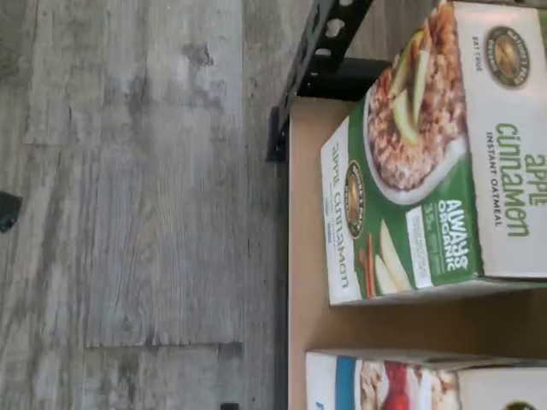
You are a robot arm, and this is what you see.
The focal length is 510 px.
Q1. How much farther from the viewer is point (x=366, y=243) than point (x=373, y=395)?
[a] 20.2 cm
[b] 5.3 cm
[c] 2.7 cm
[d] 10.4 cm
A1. [b] 5.3 cm

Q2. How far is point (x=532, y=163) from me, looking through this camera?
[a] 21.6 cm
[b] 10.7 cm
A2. [a] 21.6 cm

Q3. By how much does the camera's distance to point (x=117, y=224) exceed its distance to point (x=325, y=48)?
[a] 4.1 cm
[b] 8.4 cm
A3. [b] 8.4 cm

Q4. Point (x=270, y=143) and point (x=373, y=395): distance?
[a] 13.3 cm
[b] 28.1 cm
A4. [b] 28.1 cm

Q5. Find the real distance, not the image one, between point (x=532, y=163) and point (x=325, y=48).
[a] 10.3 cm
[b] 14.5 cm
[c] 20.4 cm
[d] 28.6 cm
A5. [c] 20.4 cm

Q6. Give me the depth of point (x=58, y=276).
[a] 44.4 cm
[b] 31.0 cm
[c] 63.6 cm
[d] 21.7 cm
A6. [a] 44.4 cm

